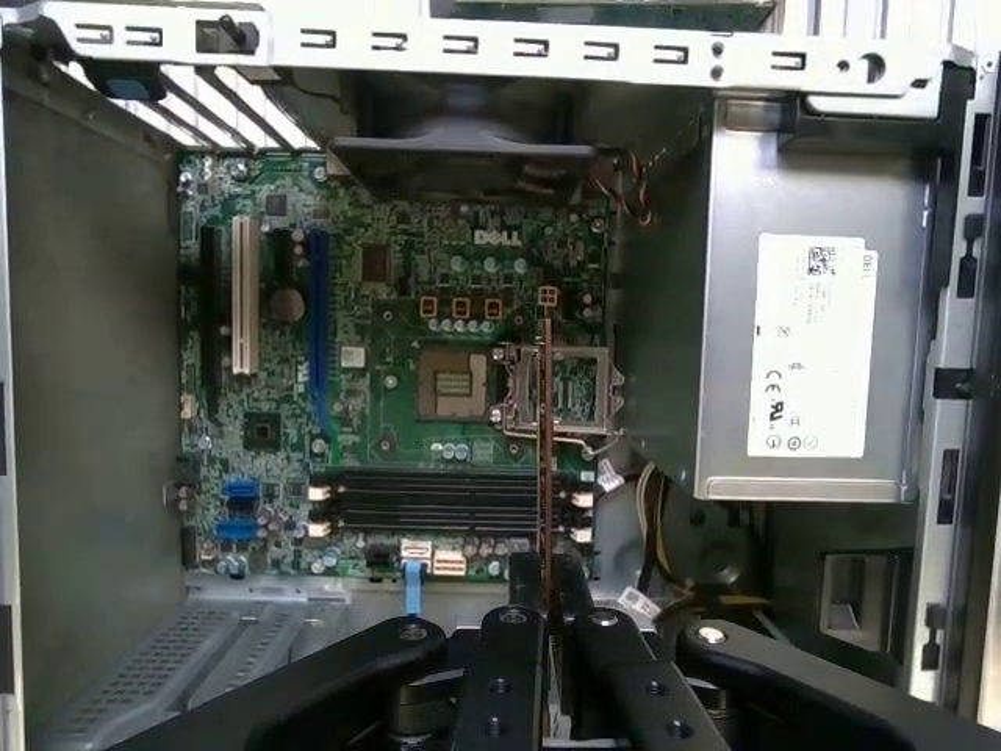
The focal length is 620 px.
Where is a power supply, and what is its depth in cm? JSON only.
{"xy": [804, 343], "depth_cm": 21.7}
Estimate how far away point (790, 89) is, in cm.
19.5
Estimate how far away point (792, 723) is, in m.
0.09
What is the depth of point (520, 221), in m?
0.35
